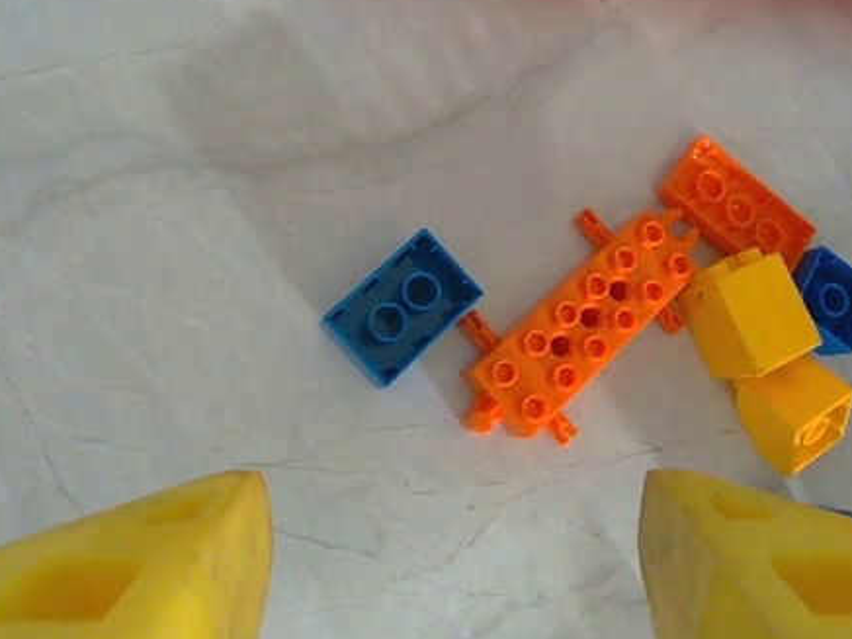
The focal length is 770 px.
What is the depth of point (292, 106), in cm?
29.4
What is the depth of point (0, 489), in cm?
24.0
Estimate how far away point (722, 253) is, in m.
0.321
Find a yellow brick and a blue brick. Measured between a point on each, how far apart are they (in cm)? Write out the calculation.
Yellow brick: pixel (743, 309), depth ≈ 28.4 cm
Blue brick: pixel (405, 307), depth ≈ 26.7 cm
Offset across the image ≈ 12.4 cm
Depth offset = 28.4 - 26.7 = 1.7 cm
Straight-line distance = √(offset across the image² + depth offset²) = √(12.4² + 1.7²) = 12.5 cm
